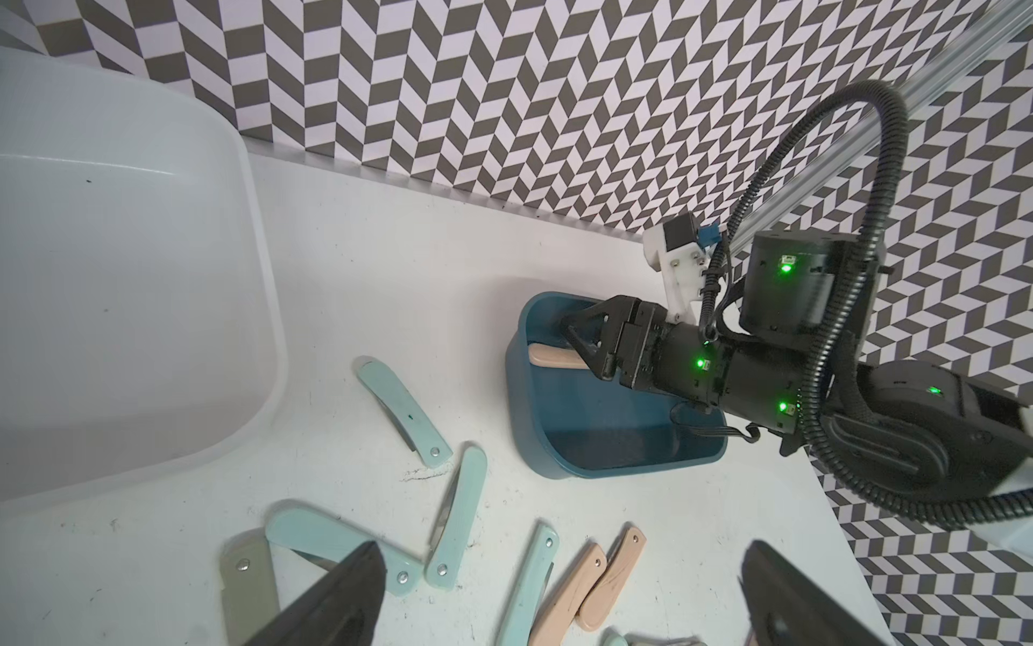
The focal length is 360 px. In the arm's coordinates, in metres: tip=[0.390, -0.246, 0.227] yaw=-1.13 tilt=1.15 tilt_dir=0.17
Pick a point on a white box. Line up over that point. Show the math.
White box: pixel (140, 280)
Where the gripper would land: (391, 586)
Offset right in the picture: about -0.199 m
Offset up in the picture: about 0.157 m
Picture right, in the arm's axes = (cos(yaw), sin(yaw)) = (cos(-1.13), sin(-1.13)) = (0.427, -0.904)
Picture up, in the arm's axes = (-sin(yaw), cos(yaw)) = (0.904, 0.427)
Move = offset right * picture right + offset up * picture up = -0.199 * (0.427, -0.904) + 0.157 * (0.904, 0.427) = (0.057, 0.247) m
New position = tip + move = (0.390, -0.246) + (0.057, 0.247) = (0.447, 0.001) m
Length of the move = sqrt(0.057^2 + 0.247^2) = 0.253 m
Lined up before moving (within 0.02 m)? 0.253 >= 0.02, so no
